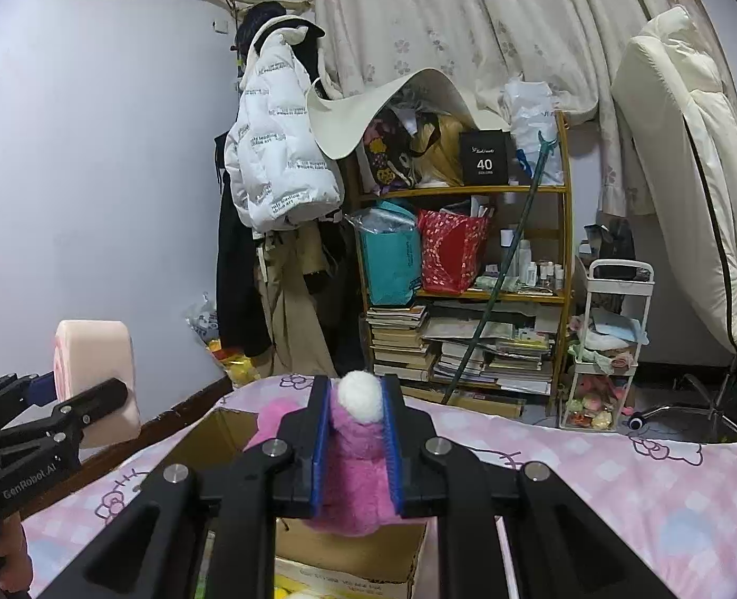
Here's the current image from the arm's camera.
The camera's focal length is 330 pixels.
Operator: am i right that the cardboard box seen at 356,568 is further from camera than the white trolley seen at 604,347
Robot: Nope.
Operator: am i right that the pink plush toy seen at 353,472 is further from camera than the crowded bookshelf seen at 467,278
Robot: Nope.
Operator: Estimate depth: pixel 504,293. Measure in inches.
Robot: Around 36.0 inches.
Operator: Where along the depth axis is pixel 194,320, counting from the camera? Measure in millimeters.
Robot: Around 1066 millimeters.
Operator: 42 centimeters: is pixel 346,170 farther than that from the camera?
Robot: Yep.
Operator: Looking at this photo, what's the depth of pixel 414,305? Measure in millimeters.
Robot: Around 1073 millimeters.
